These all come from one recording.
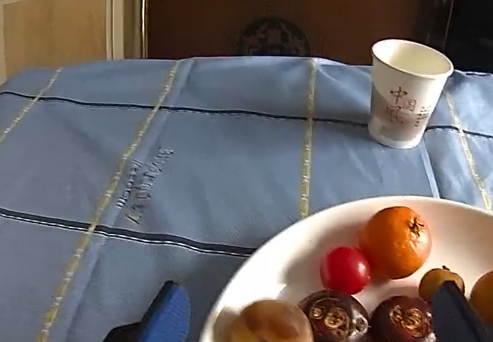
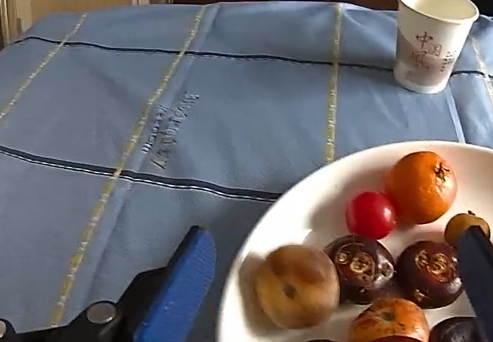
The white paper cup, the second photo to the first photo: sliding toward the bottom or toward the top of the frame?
Toward the bottom
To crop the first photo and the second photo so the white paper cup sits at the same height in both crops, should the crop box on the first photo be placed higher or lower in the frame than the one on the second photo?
Lower
